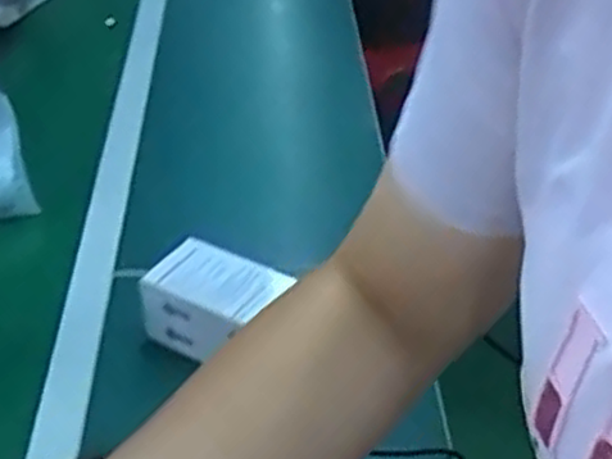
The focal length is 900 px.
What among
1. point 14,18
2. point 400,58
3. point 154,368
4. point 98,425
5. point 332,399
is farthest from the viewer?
point 400,58

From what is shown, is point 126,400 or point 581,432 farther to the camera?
point 126,400

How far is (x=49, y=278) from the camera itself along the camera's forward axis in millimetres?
1107

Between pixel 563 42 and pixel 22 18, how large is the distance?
1.372m

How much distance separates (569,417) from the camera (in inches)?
10.49

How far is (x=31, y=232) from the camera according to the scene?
1.090 m

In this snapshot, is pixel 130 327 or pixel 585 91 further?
pixel 130 327

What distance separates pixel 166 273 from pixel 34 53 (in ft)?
2.574

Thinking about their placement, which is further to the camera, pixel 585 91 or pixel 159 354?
pixel 159 354

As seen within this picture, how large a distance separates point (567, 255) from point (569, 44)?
0.210ft

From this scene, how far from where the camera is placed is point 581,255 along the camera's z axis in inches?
10.17

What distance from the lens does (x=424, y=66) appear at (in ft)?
1.243

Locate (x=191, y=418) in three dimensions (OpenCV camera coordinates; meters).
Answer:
(-0.051, 0.084, 0.393)

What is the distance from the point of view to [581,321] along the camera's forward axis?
0.853 feet

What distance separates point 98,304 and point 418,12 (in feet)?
4.597

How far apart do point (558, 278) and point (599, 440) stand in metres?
0.050

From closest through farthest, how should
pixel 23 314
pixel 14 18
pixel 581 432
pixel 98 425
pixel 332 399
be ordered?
pixel 581 432 → pixel 332 399 → pixel 98 425 → pixel 23 314 → pixel 14 18

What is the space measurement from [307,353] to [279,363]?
0.045 feet

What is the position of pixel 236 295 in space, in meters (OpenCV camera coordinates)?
(-0.060, 0.057, 0.770)

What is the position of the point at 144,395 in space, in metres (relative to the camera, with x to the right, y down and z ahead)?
(-0.139, 0.142, 0.758)

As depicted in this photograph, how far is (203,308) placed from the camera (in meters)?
0.768

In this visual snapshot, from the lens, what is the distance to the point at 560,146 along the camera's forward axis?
0.960ft

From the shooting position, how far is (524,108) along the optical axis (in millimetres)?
305
